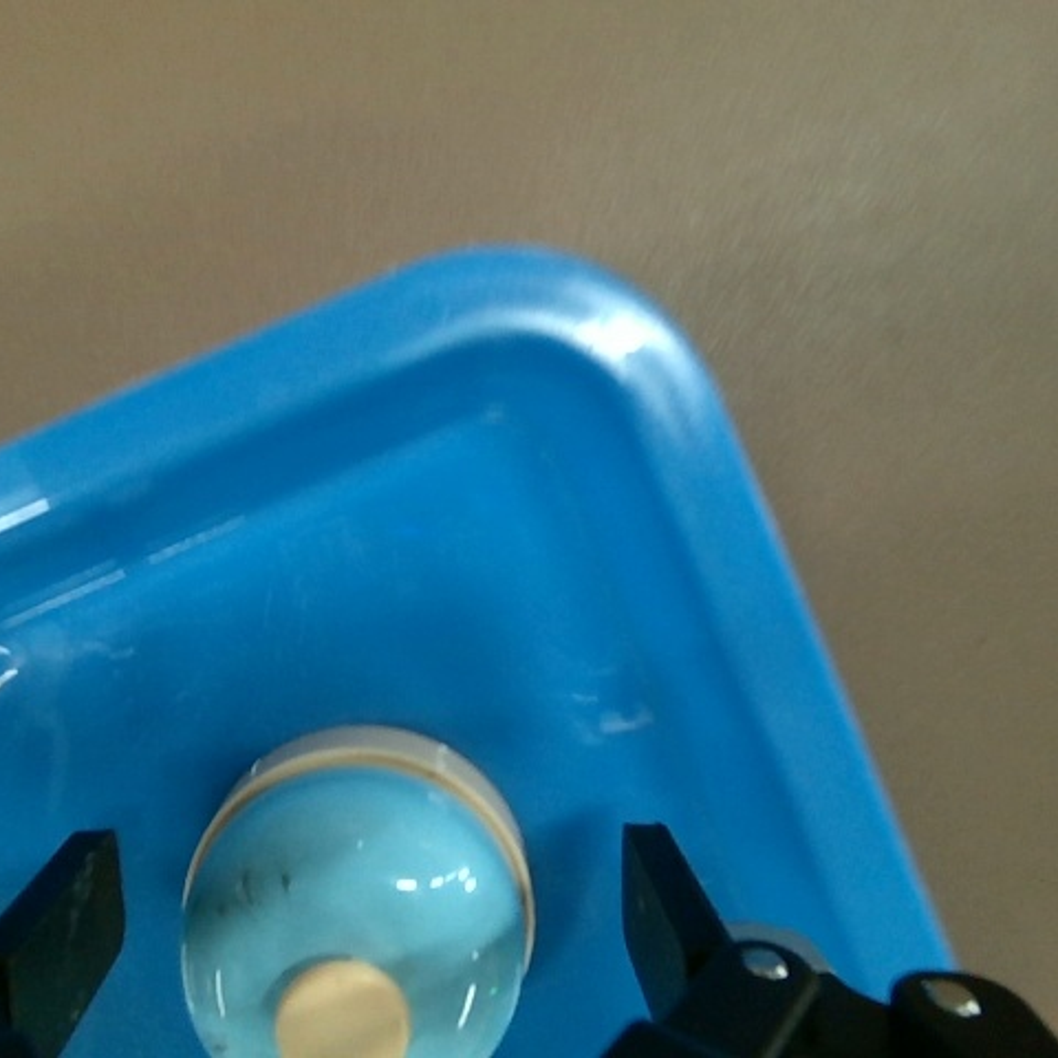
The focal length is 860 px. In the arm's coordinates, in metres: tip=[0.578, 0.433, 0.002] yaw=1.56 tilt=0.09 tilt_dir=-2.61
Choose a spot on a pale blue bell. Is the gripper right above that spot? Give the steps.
Pale blue bell: pixel (360, 891)
Going straight down, the gripper lands at: (371, 842)
Gap right in the picture ≈ 0.002 m
Gap up in the picture ≈ 0.006 m (measured parallel to the ground, though from here the point appears below the landing spot)
Picture right, in the arm's axes = (cos(yaw), sin(yaw)) = (cos(1.56), sin(1.56)) = (0.011, 1.000)
Picture up, in the arm's axes = (-sin(yaw), cos(yaw)) = (-1.000, 0.011)
Move = gap right × picture right + gap up × picture up = 0.002 × (0.011, 1.000) + 0.006 × (-1.000, 0.011) = (-0.006, 0.002) m
Goal = tip + move = (0.578, 0.433) + (-0.006, 0.002) = (0.572, 0.435) m
Distance to move = √((-0.006)² + 0.002²) = 0.006 m
Lined up (within 0.02 m)? 0.006 < 0.02, so yes
